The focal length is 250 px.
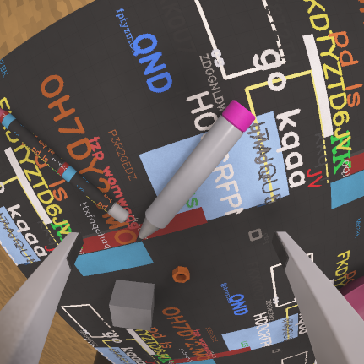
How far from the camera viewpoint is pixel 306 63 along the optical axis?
0.133 metres

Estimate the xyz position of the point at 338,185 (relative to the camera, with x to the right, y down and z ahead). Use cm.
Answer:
(12.2, 0.3, 16.9)

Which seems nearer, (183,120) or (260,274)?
(183,120)

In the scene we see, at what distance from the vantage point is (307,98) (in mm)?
143

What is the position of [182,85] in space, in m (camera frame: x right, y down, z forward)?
(0.000, -0.057, 0.142)

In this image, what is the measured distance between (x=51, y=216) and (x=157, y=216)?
0.093m

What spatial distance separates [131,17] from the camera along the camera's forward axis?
12.3 cm

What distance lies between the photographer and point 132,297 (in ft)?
0.637

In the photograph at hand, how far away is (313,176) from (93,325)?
276mm

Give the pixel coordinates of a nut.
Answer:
(180, 277)

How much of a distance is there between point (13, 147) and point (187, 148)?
0.130 m

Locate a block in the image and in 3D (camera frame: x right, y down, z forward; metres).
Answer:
(132, 305), at (-0.040, 0.102, 0.187)

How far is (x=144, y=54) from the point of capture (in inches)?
5.26

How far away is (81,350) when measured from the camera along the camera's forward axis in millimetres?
1476

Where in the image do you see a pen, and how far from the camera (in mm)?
(59,164), 155 mm

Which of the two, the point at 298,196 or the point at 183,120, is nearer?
the point at 183,120

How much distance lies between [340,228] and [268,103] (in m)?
0.129

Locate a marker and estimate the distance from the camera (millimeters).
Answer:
(197, 167), 146 millimeters

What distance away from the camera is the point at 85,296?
8.85 inches

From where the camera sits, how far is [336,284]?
0.218 metres
